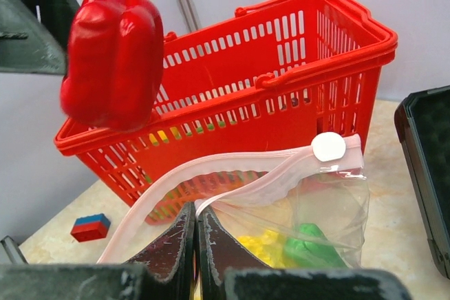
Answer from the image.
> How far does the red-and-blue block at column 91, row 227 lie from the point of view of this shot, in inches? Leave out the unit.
22.8
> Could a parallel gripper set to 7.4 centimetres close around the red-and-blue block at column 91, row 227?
Yep.
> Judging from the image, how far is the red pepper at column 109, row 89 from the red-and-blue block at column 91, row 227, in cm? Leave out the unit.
46.0
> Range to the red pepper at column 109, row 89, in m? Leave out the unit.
0.183
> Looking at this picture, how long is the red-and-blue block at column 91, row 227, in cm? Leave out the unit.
7.5
